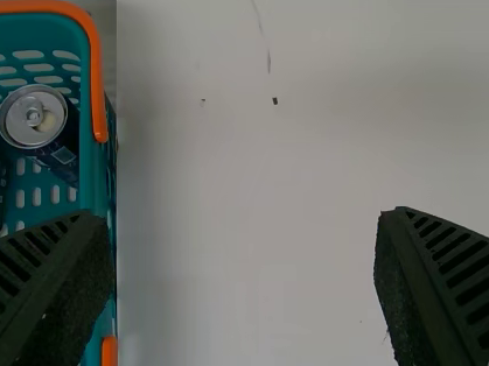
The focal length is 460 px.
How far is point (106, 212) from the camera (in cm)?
31.3
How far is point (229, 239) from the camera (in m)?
0.339
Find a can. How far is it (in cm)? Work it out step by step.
Pixel: (36, 118)
Edge pixels: (30, 159), (68, 102)
Size in pixels = sqrt((68 - 30)**2 + (159 - 102)**2) = 69 px
Physical size ~ 5.3 cm
Distance = focal length * physical size / size in pixels = 460 * 5.3 / 69 = 35.3 cm
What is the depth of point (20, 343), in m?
0.075
